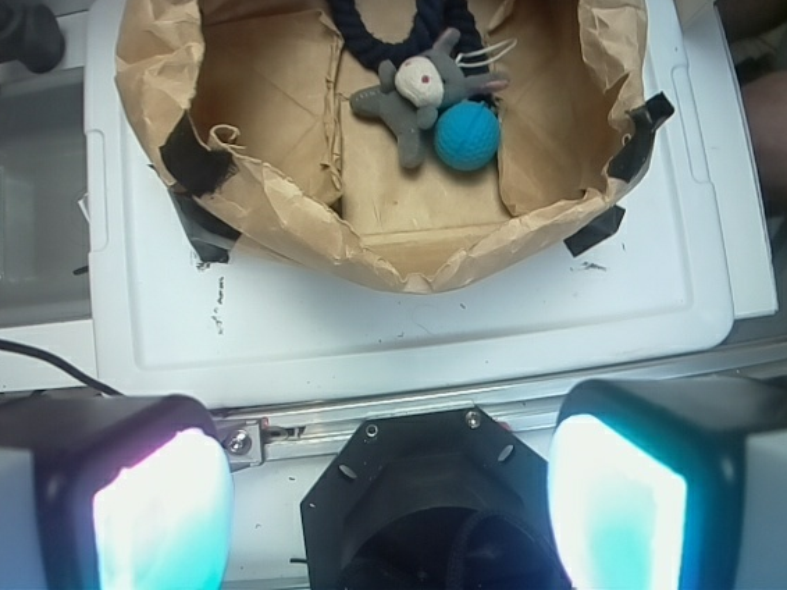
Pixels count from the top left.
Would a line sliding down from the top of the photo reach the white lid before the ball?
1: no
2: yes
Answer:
1
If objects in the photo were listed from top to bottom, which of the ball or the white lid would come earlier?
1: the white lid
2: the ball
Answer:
2
